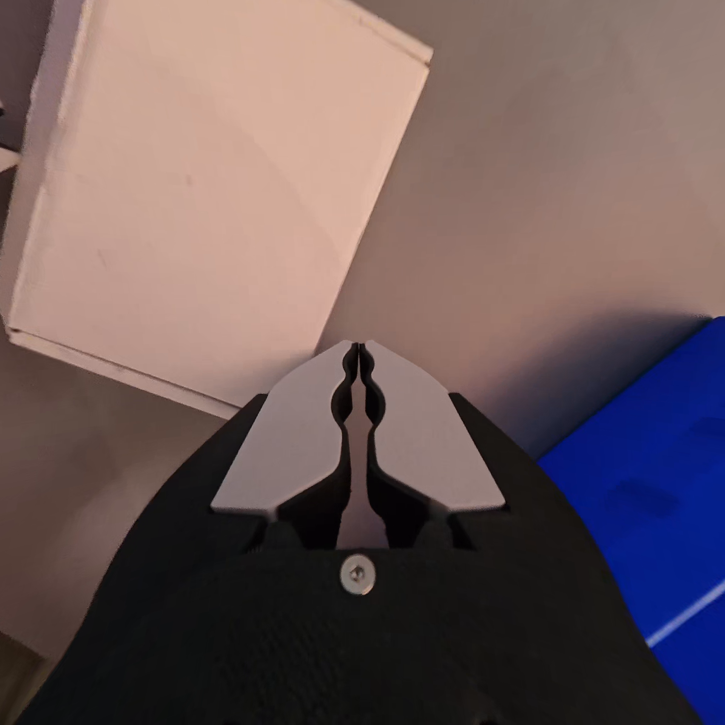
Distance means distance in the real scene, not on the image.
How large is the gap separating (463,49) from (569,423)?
224 mm

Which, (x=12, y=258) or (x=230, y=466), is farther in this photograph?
(x=12, y=258)

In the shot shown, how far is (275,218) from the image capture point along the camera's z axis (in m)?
0.112

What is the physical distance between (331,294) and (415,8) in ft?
0.517

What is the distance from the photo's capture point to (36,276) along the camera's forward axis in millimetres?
106

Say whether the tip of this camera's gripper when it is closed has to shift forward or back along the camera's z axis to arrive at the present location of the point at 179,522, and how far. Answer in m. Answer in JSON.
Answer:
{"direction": "back", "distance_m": 0.084}

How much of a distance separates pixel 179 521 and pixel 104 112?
5.06 inches

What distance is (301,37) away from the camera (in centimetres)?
10.3

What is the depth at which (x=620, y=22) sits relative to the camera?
162mm

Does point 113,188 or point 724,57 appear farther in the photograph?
point 724,57

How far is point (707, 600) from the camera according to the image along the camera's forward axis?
0.329 feet

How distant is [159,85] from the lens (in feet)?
0.327

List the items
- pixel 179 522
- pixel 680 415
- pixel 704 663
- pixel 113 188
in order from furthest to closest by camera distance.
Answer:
1. pixel 704 663
2. pixel 680 415
3. pixel 113 188
4. pixel 179 522

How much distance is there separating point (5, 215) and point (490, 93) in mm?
253

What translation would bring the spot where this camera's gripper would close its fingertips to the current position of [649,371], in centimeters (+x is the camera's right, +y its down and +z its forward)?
(18.7, 1.3, 5.1)

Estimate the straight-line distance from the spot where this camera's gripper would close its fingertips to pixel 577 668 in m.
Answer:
0.119

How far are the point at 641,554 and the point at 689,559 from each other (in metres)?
0.014

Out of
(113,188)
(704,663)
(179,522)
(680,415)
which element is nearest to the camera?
(179,522)

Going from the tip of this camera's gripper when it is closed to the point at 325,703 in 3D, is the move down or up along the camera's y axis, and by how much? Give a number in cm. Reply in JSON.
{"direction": "down", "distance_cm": 4.9}

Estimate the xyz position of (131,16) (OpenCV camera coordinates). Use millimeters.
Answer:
(-72, -108, 95)

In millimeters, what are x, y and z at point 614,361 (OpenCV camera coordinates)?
(163, -1, 197)

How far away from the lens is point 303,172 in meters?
0.111

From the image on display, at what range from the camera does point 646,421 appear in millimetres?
169

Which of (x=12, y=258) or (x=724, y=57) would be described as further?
(x=724, y=57)

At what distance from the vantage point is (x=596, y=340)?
0.633ft

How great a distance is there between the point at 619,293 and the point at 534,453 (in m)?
0.114

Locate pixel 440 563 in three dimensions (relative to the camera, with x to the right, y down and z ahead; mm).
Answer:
(13, 34, 52)
